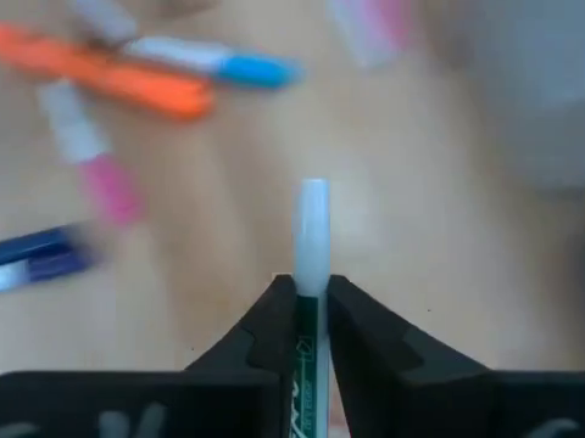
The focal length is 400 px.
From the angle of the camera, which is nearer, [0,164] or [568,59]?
[0,164]

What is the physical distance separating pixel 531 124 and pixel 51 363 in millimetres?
271

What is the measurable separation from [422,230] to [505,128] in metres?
0.071

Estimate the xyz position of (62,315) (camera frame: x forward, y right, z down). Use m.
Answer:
(0.188, -0.114, 0.048)

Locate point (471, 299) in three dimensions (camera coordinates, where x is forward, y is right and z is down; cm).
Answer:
(20.0, 8.8, 4.0)

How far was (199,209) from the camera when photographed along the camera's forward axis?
7.84 inches

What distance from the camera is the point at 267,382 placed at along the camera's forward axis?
43 millimetres

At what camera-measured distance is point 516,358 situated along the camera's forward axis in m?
0.197

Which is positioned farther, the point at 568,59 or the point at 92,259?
the point at 568,59

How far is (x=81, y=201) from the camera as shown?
196 millimetres

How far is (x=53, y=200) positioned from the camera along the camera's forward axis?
7.71 inches

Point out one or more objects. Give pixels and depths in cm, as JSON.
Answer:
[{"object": "green marker", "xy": [307, 262], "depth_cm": 10.3}]

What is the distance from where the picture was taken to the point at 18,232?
0.192 metres

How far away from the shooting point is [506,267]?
0.203 m

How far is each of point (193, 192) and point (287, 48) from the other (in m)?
0.093

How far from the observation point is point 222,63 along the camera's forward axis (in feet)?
0.669

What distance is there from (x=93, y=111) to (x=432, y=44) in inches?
7.28
